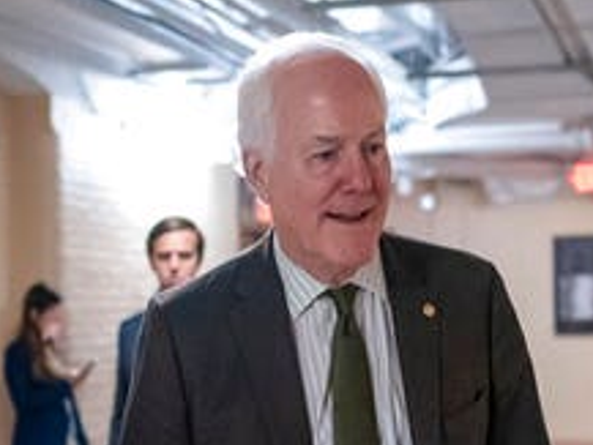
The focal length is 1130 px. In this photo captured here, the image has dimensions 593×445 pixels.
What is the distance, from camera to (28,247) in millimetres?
6307

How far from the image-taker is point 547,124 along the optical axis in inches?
345

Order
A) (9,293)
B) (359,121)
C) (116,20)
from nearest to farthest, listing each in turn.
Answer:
(359,121) < (116,20) < (9,293)

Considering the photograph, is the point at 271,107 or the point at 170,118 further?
the point at 170,118

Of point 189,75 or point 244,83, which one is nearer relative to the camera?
point 244,83

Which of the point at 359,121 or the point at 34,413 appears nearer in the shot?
the point at 359,121

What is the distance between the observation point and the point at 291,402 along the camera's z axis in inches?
62.9

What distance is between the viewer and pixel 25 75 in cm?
611

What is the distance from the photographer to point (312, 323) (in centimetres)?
169

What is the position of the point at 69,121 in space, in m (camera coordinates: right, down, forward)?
(-1.21, -0.54, 6.44)

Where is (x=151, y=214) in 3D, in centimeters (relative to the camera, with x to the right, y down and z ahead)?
(-89, -4, 728)

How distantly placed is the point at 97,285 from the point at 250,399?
17.0ft

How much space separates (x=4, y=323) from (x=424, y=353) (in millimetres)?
4910

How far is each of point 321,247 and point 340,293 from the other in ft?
0.27

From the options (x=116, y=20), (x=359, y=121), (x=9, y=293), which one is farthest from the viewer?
(x=9, y=293)

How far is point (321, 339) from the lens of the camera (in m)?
1.68

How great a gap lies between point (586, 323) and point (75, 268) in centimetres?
610

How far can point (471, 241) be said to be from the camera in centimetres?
1148

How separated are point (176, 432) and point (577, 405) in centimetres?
989

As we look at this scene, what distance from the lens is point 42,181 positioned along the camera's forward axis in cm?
631

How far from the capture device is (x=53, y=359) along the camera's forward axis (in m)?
5.85

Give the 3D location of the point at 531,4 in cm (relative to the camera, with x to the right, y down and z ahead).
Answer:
(106, -98, 507)

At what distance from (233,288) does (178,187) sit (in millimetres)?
5981
